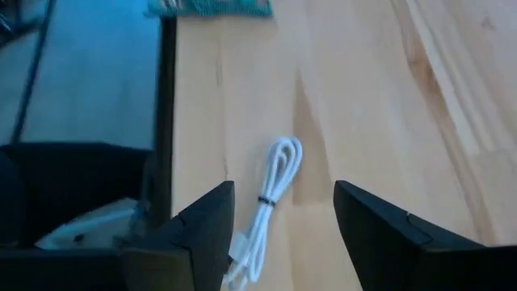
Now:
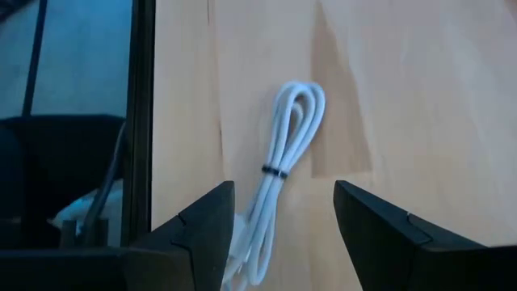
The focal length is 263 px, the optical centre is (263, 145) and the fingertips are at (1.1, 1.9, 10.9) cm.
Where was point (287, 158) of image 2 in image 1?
[276, 191]
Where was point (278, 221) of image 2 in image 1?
[268, 237]
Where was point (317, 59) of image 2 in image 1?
[297, 120]
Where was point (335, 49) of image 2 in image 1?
[310, 113]
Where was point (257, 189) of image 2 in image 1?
[254, 213]
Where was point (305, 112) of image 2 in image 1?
[288, 158]
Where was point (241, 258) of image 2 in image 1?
[242, 262]
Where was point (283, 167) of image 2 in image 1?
[273, 197]
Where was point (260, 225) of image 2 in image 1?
[256, 238]
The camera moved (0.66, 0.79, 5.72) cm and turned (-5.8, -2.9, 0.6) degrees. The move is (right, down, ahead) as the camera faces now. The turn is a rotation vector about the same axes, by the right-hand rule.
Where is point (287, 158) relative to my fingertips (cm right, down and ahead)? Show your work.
Same point in image 1: (276, 191)
Lens distortion: small
Corrected for the turn = (276, 191) rotated by (5.8, 2.9, -0.6) degrees = (289, 164)
Disparity in y = 164 - 158 = 6 px, too small to triangulate
Depth by eye ≈ 13.7 cm
Right of the camera = (x - centre x) * depth / focal length = (287 - 263) * 13.7 / 263 = 1.3 cm
Down from the camera = (y - centre y) * depth / focal length = (158 - 145) * 13.7 / 263 = 0.7 cm
From the fingertips = (right, down, depth) - fingertips = (1.3, 0.7, 13.7) - (1.1, 1.9, 10.9) = (0.2, -1.2, 2.8) cm
Would closing now pinch that exact spot? no
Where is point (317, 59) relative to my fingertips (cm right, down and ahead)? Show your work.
Same point in image 1: (297, 120)
Lens distortion: small
Corrected for the turn = (297, 120) rotated by (5.8, 2.9, -0.6) degrees = (311, 92)
Disparity in y = 92 - 59 = 33 px
Pixels from centre = 92 - 145 = -53 px
Depth = (focal length * move down - pixels from centre * move ahead) / disparity = (263 * 0.79 - (-53) * 5.72) / 33 = (207.77 - (-303.16)) / 33 = 510.93 / 33 = 15.5 cm
Right of the camera = (x - centre x) * depth / focal length = (317 - 263) * 15.5 / 263 = 3.2 cm
Down from the camera = (y - centre y) * depth / focal length = (59 - 145) * 15.5 / 263 = -5.1 cm
From the fingertips = (right, down, depth) - fingertips = (3.2, -5.1, 15.5) - (1.1, 1.9, 10.9) = (2.1, -7.0, 4.6) cm
Would closing now pinch that exact spot? no
